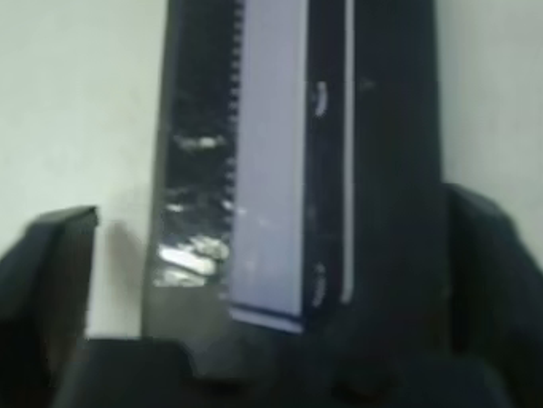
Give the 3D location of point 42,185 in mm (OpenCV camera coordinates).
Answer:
(-55, -4, 112)

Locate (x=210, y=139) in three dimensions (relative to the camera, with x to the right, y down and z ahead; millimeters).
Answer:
(-11, -11, 85)

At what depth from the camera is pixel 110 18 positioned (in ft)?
0.40

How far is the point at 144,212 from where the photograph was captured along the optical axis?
0.11 metres

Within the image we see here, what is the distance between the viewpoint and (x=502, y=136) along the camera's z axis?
110mm

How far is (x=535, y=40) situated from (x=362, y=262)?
0.245ft

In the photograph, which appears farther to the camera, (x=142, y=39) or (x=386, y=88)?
(x=142, y=39)

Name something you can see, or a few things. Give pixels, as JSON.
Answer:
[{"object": "lid", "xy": [284, 164]}]

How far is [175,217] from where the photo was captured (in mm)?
82

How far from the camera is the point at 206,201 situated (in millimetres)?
82

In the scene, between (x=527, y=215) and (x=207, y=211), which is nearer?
(x=207, y=211)

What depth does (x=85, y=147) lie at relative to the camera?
0.11 meters

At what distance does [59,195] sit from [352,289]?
74mm

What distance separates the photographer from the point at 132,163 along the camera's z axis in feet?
0.37

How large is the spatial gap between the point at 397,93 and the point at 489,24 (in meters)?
0.05

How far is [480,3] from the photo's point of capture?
0.389 ft
